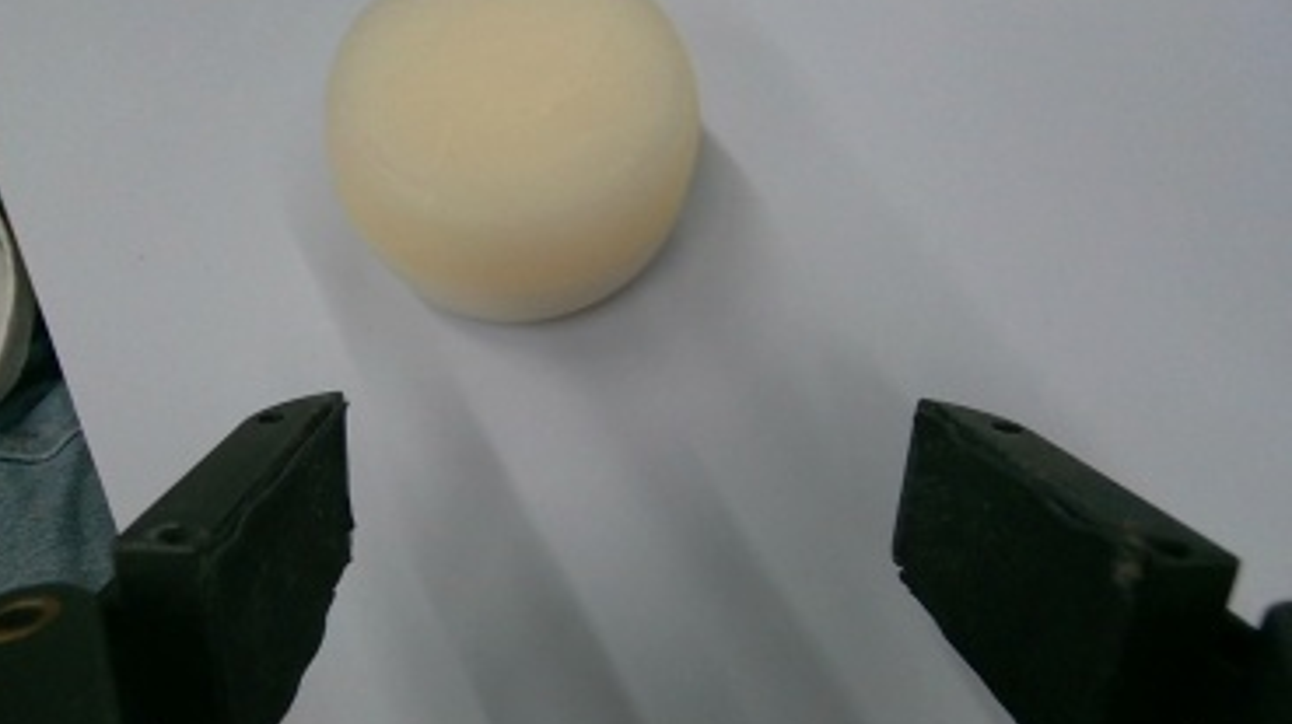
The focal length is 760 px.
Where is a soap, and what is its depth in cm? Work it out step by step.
Pixel: (516, 127)
Edge pixels: (327, 141), (702, 141)
Apparent size = 702 - 327 = 375 px
Actual size ≈ 6.3 cm
Depth = focal length × actual size / apparent size = 760 × 6.3 / 375 = 12.8 cm
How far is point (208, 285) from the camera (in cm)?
15.5
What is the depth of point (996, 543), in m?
0.079
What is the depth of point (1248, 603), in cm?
12.3
